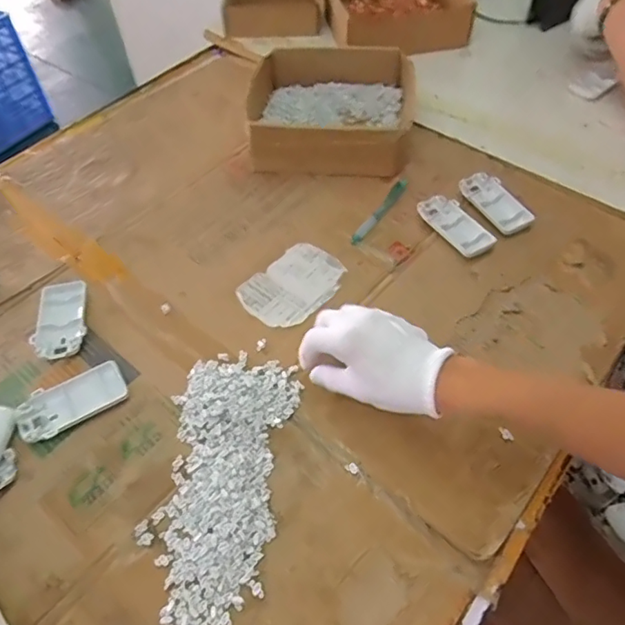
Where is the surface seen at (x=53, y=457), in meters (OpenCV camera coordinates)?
(-0.228, 0.127, 0.473)

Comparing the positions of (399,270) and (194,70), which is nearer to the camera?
(399,270)

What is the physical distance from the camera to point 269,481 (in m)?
0.454

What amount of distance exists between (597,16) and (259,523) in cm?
76.5

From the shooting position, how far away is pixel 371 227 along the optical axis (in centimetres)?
62.0

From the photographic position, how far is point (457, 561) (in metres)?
0.422

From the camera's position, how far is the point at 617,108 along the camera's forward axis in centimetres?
72.4

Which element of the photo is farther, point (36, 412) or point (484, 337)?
point (484, 337)

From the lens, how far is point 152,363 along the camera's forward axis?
529 mm

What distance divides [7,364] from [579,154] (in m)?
0.705

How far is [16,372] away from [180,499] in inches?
8.66

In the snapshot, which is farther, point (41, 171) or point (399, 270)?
point (41, 171)

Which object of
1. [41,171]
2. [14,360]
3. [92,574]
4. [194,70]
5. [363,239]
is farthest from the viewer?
[194,70]

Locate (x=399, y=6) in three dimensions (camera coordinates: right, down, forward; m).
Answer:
(0.143, -0.502, 0.881)

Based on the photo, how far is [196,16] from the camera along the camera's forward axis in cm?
132.2

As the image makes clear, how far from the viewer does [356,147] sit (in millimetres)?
647

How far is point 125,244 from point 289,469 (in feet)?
1.100

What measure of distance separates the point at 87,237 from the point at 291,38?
0.479m

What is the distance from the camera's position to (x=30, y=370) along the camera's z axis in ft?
1.726

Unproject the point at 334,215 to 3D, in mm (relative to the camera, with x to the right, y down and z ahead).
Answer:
(27, -118, 656)

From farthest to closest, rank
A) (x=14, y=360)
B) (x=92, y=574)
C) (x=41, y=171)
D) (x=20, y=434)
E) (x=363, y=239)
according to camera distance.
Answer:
(x=41, y=171), (x=363, y=239), (x=14, y=360), (x=20, y=434), (x=92, y=574)

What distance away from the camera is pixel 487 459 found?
0.469 meters

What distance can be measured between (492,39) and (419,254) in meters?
0.478
